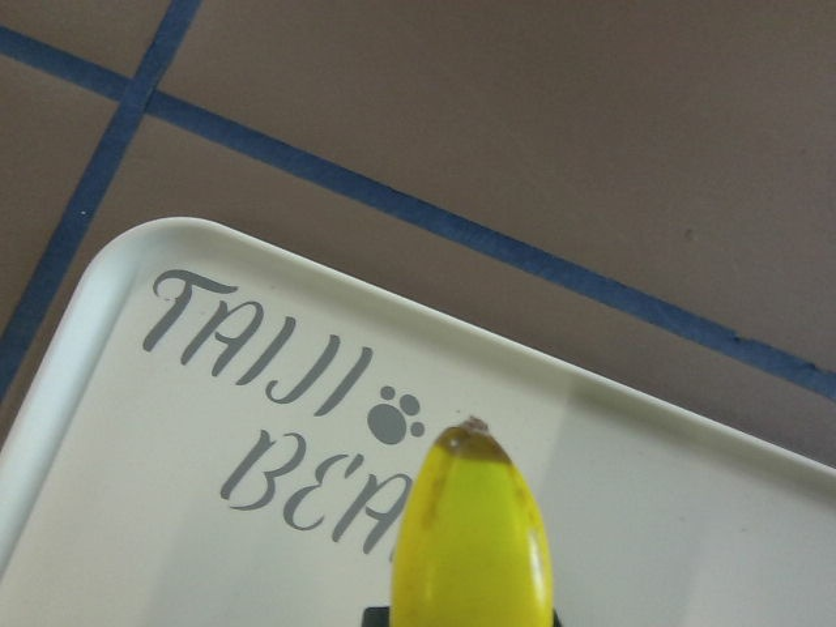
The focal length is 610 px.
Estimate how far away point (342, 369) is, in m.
0.210
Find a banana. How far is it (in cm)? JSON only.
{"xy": [472, 564], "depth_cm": 12.3}
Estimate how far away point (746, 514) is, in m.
0.213
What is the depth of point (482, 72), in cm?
23.0
